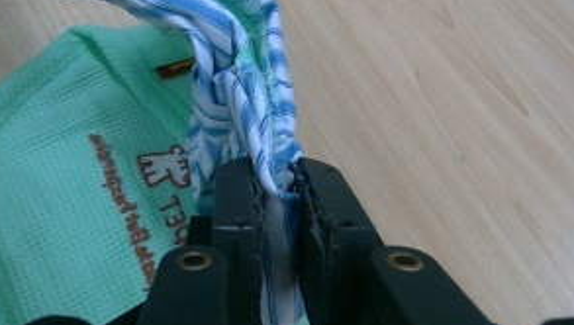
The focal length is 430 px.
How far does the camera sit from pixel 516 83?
281 millimetres

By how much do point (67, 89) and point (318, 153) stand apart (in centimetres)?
12.3

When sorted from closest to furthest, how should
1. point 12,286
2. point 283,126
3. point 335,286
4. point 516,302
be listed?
point 335,286 → point 283,126 → point 12,286 → point 516,302

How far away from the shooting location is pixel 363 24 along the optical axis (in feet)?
0.86

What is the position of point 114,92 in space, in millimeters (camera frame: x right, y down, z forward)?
(-80, -32, 190)

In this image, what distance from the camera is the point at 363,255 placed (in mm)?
76

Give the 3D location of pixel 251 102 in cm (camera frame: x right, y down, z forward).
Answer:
(-0.8, -1.3, 9.2)

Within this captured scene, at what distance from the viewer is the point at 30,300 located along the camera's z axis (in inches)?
5.92

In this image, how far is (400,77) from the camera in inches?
10.03

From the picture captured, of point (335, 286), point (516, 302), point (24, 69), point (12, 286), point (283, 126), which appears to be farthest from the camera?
point (516, 302)

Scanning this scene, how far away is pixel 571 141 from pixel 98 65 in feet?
0.90

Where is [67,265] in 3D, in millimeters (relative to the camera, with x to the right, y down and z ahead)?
(-87, 41, 159)

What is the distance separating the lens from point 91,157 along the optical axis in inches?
6.97

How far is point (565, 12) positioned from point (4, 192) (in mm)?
372

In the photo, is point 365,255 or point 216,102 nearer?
point 365,255

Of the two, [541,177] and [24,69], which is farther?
[541,177]

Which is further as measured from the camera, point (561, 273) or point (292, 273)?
point (561, 273)

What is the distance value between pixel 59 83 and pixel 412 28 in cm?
20.7

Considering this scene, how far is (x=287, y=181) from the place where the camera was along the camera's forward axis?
0.10 metres

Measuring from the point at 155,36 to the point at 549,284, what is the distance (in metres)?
0.23

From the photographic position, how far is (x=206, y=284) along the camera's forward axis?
0.06m

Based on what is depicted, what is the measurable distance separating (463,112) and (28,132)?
22.9cm

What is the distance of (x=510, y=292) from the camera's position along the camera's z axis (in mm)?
220
